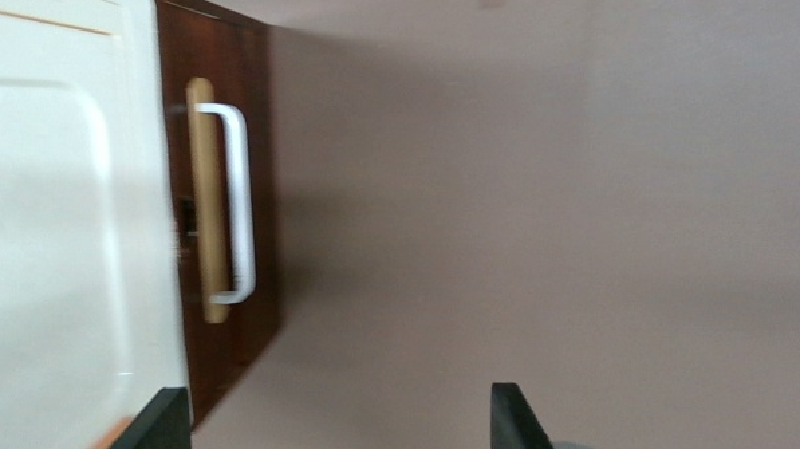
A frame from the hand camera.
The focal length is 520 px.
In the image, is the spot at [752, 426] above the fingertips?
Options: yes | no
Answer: no
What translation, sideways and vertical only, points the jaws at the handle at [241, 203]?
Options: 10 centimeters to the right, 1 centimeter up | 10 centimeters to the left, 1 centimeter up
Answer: 10 centimeters to the left, 1 centimeter up
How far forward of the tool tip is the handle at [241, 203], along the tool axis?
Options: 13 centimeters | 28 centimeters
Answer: 28 centimeters
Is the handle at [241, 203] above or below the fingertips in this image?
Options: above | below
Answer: above
